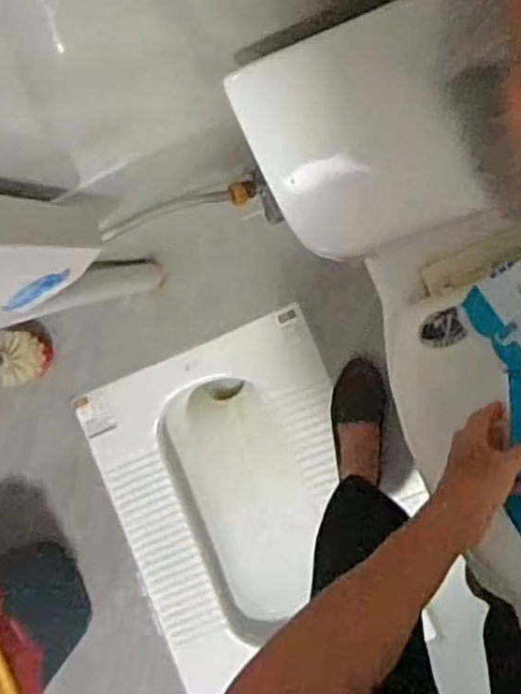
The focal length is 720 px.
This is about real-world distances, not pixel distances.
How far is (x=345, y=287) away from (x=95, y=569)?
0.663 metres

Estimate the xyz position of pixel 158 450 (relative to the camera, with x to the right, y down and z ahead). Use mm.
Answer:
(-172, 169, 1303)

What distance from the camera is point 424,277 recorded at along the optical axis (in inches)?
29.95

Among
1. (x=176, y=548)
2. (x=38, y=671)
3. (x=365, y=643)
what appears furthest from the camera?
(x=176, y=548)

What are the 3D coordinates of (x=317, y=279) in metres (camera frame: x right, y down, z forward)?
(0.096, -0.116, 1.196)

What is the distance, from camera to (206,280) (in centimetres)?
121.9

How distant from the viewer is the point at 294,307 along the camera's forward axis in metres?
1.215

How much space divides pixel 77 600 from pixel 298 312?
2.071 ft

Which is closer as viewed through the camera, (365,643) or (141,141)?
(365,643)

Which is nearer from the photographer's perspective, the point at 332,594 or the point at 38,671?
the point at 332,594

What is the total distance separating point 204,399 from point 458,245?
759mm

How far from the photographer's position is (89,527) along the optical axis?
1377 mm

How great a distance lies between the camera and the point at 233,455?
140.5 cm

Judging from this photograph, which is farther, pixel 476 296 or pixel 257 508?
pixel 257 508

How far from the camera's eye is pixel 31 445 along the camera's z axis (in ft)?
4.494

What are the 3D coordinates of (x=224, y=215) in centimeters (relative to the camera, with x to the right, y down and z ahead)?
(-6.1, -22.1, 118.3)

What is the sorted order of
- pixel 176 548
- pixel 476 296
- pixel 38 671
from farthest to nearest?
pixel 176 548 > pixel 38 671 > pixel 476 296

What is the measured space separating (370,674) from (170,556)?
0.886 m

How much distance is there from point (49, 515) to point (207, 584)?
0.304 meters

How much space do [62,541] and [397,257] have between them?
89.6cm

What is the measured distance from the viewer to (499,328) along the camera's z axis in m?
0.656

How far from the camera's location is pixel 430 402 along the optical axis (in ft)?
2.521

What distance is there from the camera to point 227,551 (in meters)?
1.367
